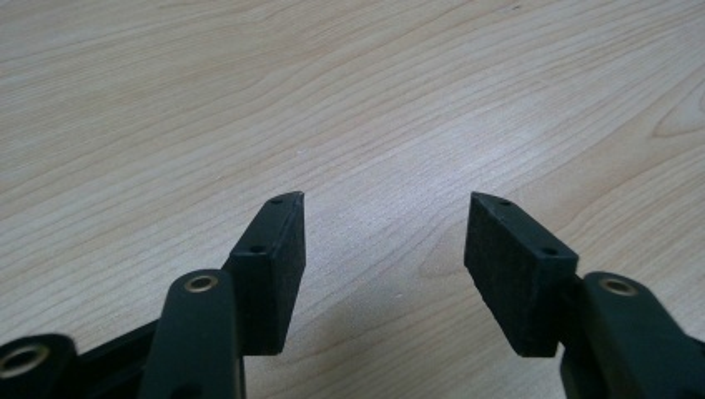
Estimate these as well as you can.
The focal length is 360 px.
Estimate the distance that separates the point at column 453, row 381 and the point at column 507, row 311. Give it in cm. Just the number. 4.8
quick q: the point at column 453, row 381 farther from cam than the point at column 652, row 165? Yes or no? no
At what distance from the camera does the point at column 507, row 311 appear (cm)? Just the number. 8.0
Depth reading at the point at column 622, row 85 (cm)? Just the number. 17.8
